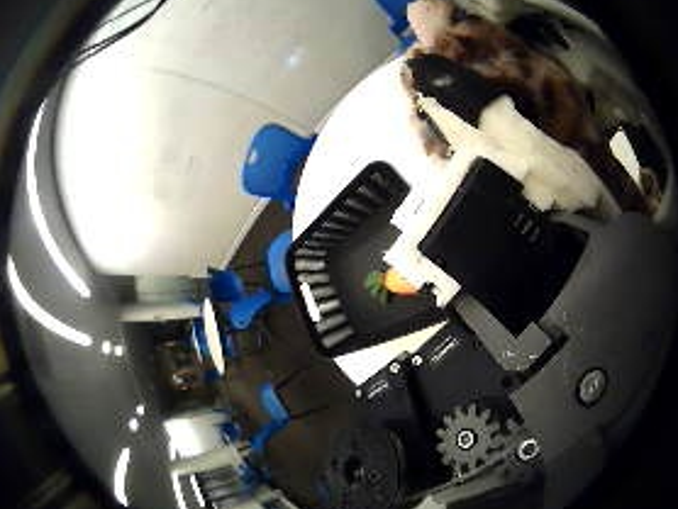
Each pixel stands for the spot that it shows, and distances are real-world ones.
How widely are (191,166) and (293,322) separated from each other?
6.787 feet

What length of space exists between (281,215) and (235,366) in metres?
3.819

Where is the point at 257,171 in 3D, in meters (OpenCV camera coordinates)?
(-0.477, -0.477, 0.959)

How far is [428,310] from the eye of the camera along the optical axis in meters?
0.338

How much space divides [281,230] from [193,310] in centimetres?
432.2

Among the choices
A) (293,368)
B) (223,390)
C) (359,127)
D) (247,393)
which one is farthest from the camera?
(223,390)

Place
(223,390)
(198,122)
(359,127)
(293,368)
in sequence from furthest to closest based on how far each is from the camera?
(223,390)
(293,368)
(198,122)
(359,127)

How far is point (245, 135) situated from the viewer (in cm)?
146.7

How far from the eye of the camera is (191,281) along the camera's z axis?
4.455 m

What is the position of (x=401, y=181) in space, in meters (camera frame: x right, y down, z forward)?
(0.102, -0.120, 0.279)

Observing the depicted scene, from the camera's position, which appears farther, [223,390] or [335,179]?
[223,390]

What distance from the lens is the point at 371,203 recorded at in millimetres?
419

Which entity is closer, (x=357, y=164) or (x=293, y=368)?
(x=357, y=164)

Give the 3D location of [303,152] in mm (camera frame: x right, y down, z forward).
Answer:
(-218, -618, 1013)

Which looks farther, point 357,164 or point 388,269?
point 357,164

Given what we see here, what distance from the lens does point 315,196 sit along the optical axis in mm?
612

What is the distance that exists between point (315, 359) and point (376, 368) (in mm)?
1597

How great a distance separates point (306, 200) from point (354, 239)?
0.272 m

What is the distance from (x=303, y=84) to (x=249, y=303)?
5.770 feet

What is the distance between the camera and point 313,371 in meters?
1.795

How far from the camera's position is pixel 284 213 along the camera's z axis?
2251 millimetres

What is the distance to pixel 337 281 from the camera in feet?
1.739

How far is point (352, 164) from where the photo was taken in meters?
0.508
